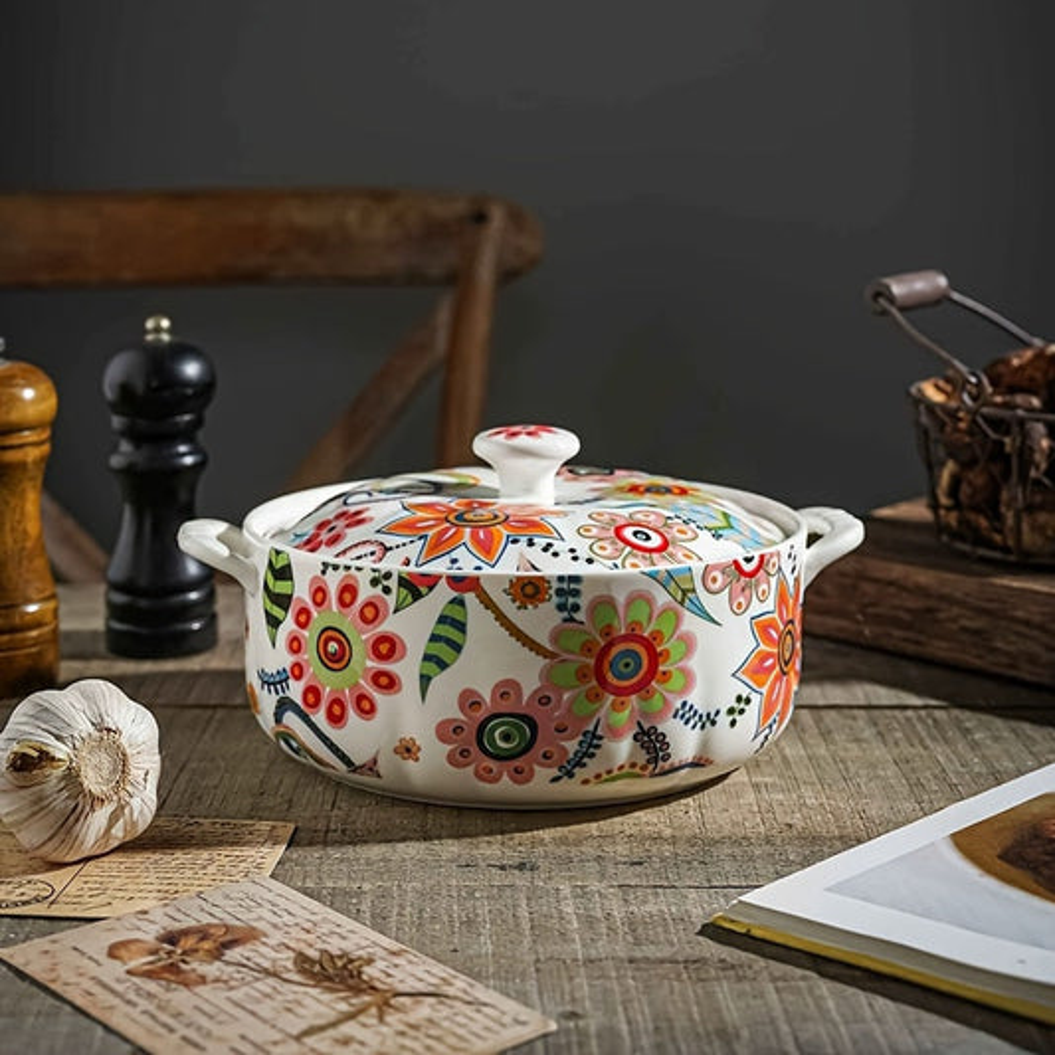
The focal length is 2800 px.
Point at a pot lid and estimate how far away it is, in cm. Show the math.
Location: (529, 513)
Opposite edges: (272, 537), (770, 521)
Size in pixels = sqrt((770 - 272)**2 + (537 - 521)**2) = 498 px
True size ~ 19.8 cm
Depth = focal length * true size / size in pixels = 2800 * 19.8 / 498 = 111.3 cm
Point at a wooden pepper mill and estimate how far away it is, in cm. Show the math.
Location: (159, 497)
Opposite edges: (159, 315), (159, 656)
Size in pixels = 656 - 315 = 341 px
True size ~ 16.3 cm
Depth = focal length * true size / size in pixels = 2800 * 16.3 / 341 = 133.8 cm
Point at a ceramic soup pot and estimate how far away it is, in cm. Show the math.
Location: (525, 622)
Opposite edges: (246, 622), (798, 622)
Size in pixels = 798 - 246 = 552 px
True size ~ 21.4 cm
Depth = focal length * true size / size in pixels = 2800 * 21.4 / 552 = 108.6 cm
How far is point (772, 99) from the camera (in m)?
1.92
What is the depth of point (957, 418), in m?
1.34
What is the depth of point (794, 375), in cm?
197.1
